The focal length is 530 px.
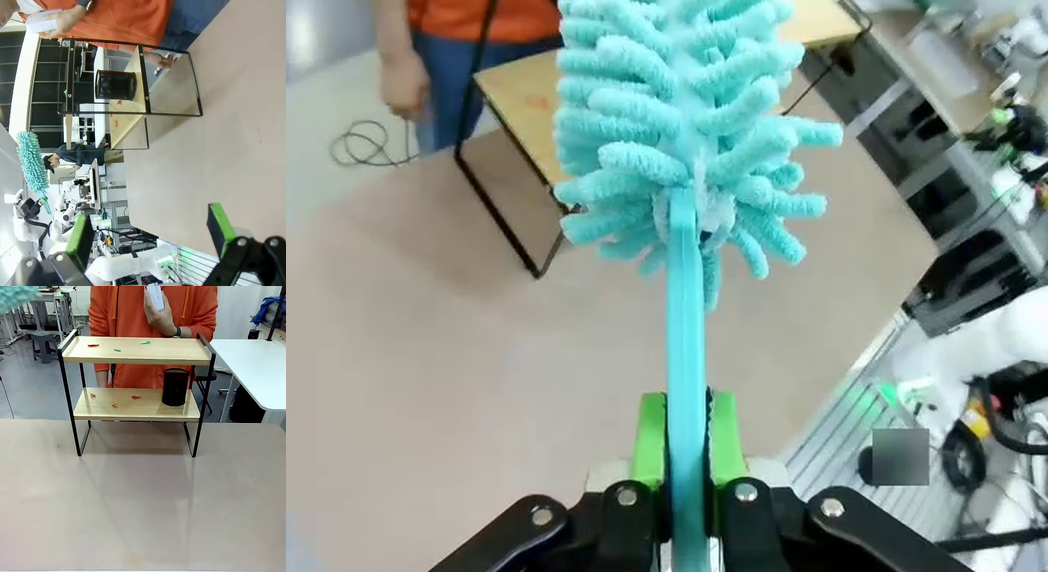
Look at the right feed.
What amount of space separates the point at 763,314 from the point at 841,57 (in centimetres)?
312.9

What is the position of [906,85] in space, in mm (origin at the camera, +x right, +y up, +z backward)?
(952, 796, -1857)

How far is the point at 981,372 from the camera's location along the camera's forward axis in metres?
0.888

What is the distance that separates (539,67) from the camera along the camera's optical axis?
0.575 m

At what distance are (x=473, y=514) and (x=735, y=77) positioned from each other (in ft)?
1.732

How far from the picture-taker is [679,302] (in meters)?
0.131

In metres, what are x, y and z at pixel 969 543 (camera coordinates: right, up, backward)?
(0.427, -0.363, -0.601)

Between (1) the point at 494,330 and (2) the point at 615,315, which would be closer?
(1) the point at 494,330

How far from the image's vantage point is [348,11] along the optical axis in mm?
1691

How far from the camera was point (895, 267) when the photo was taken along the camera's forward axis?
975mm

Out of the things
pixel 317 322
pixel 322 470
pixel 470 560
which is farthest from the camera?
pixel 317 322

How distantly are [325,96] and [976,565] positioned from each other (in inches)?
90.28

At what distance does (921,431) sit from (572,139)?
103.2 cm

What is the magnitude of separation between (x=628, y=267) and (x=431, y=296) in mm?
262

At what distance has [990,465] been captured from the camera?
1.053 m

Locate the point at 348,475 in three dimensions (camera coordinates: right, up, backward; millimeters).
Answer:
(-333, -199, -460)

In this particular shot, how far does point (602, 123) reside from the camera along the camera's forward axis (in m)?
0.129

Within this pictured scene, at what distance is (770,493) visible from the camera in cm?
10.2

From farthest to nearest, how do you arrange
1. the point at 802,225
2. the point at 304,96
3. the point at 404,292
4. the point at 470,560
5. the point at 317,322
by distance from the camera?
the point at 304,96
the point at 802,225
the point at 404,292
the point at 317,322
the point at 470,560

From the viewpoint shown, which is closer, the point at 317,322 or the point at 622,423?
the point at 317,322

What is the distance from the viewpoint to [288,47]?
150.5 centimetres

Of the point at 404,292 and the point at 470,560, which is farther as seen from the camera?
the point at 404,292

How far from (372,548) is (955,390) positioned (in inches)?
40.66
